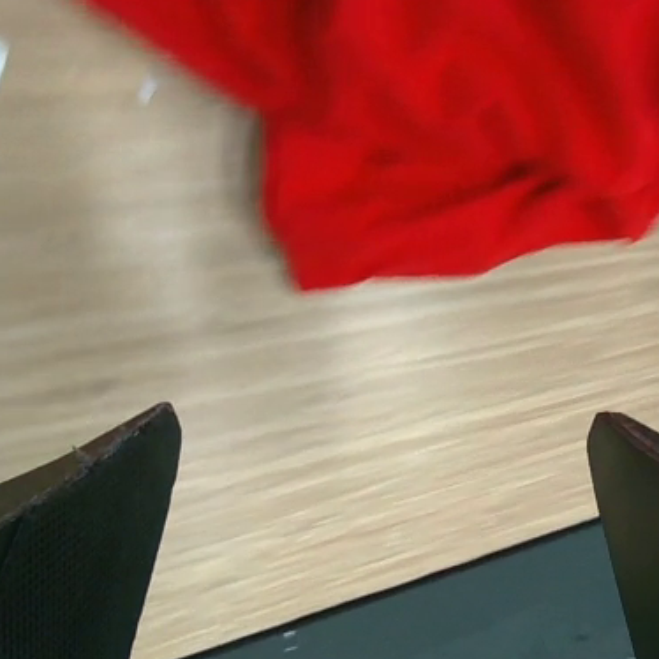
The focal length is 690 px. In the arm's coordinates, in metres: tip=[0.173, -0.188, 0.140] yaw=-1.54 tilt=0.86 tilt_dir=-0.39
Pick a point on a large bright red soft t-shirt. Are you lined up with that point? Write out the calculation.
Large bright red soft t-shirt: pixel (480, 92)
Going straight down, the gripper lands at: (250, 357)
Error right in the image: about 0.063 m
Error up in the image: about 0.091 m
Image right, in the arm's axes = (cos(yaw), sin(yaw)) = (cos(-1.54), sin(-1.54)) = (0.031, -1.000)
Image up, in the arm's axes = (-sin(yaw), cos(yaw)) = (1.000, 0.031)
Move = error right * image right + error up * image up = 0.063 * (0.031, -1.000) + 0.091 * (1.000, 0.031) = (0.093, -0.060) m
Goal = tip + move = (0.173, -0.188) + (0.093, -0.060) = (0.266, -0.248) m
Length of the move = sqrt(0.093^2 + (-0.060)^2) = 0.111 m
Lined up (within 0.02 m)? 0.111 >= 0.02, so no
